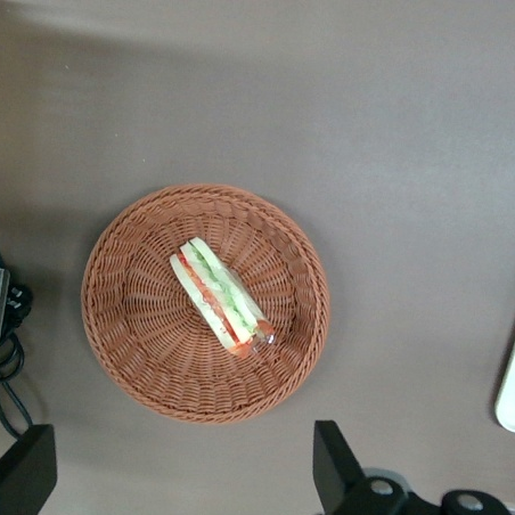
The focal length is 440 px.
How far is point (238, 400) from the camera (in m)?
0.555
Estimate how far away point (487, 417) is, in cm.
58.9
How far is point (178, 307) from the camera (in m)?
0.560
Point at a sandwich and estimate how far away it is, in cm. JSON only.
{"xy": [234, 316], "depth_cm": 45.4}
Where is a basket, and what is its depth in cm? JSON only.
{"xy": [153, 342], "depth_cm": 57.4}
